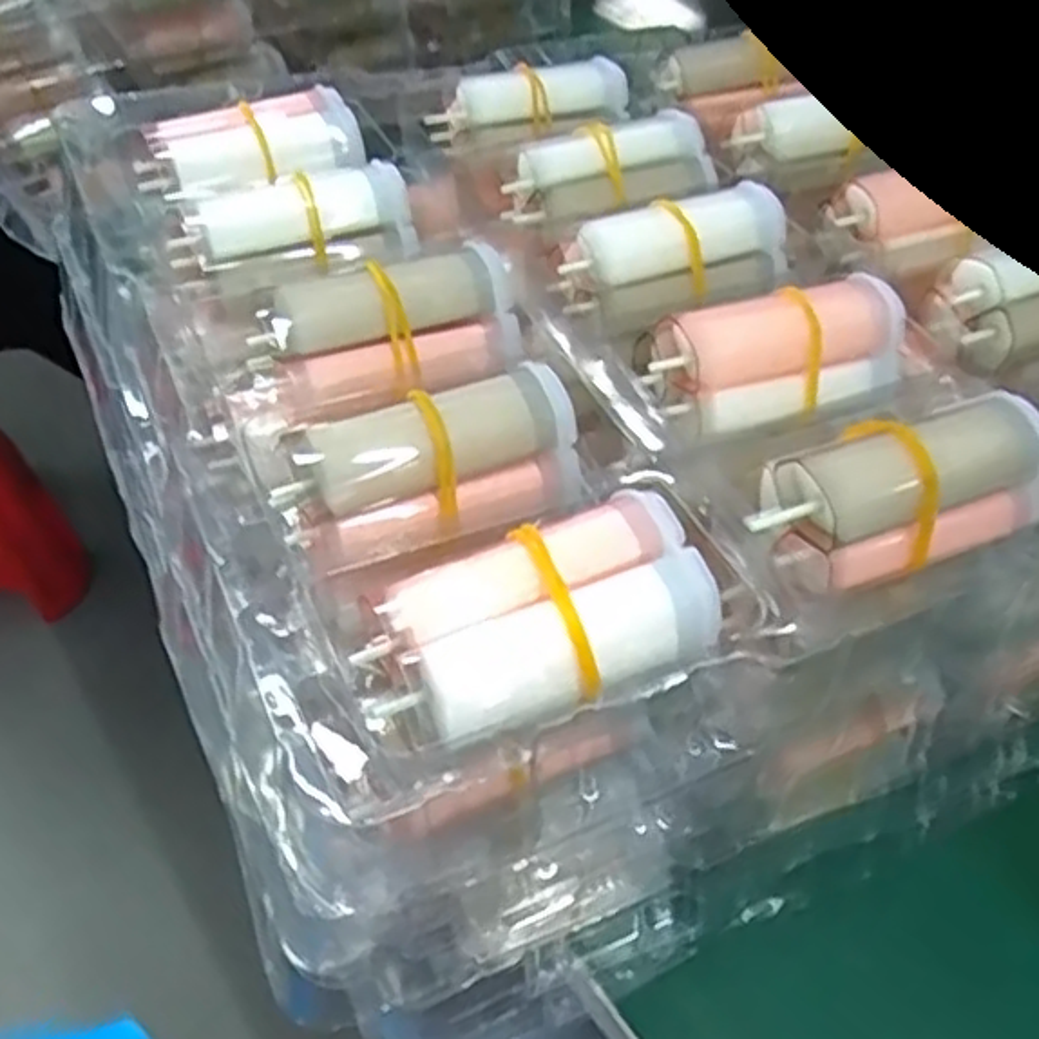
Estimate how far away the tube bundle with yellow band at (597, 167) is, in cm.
32.6
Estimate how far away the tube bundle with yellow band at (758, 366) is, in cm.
26.7
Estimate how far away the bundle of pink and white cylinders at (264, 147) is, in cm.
32.2
